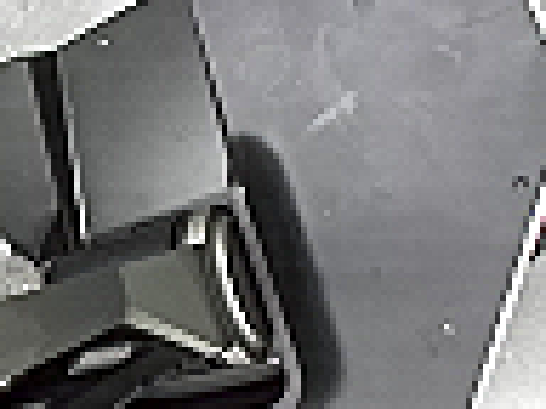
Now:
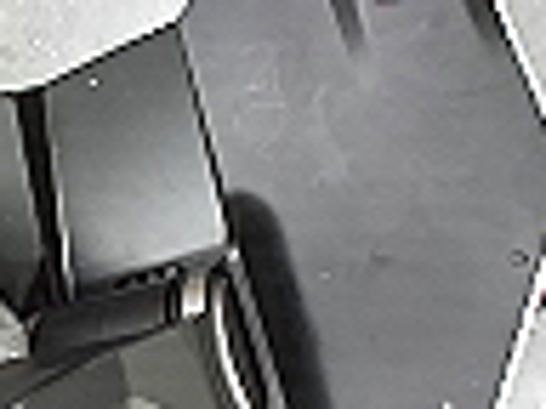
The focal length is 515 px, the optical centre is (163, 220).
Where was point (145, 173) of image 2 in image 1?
[155, 126]
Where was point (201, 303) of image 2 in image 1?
[202, 236]
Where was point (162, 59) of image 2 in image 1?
[169, 14]
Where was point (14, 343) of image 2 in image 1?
[28, 281]
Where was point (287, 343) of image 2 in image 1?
[291, 279]
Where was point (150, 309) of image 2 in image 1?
[156, 244]
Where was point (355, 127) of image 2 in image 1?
[356, 65]
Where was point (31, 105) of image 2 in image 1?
[43, 69]
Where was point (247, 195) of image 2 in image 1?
[252, 138]
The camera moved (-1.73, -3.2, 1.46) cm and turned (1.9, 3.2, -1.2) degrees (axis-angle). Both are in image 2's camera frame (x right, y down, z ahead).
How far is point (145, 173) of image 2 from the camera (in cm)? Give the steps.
In image 1: (155, 126)
Lens distortion: small
Without the rotation = (155, 126) rotated by (-1.9, -3.2, 1.2) degrees = (128, 143)
Disparity in y = 143 - 173 = -30 px
Pixels from centre = 143 - 220 = -77 px
Depth = (focal length * move down - pixels from centre * move ahead) / disparity = (515 * (-3.2) - (-77) * 1.46) / (-30) = (-1648 - (-112.42)) / (-30) = -1535.58 / (-30) = 51.2 cm
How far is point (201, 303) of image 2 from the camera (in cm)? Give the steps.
In image 1: (202, 236)
Lens distortion: small
Without the rotation = (202, 236) rotated by (-1.9, -3.2, 1.2) degrees = (173, 254)
Disparity in y = 254 - 303 = -49 px
Pixels from centre = 254 - 220 = 34 px
Depth = (focal length * move down - pixels from centre * move ahead) / disparity = (515 * (-3.2) - 34 * 1.46) / (-49) = (-1648 - 49.64) / (-49) = -1697.64 / (-49) = 34.6 cm
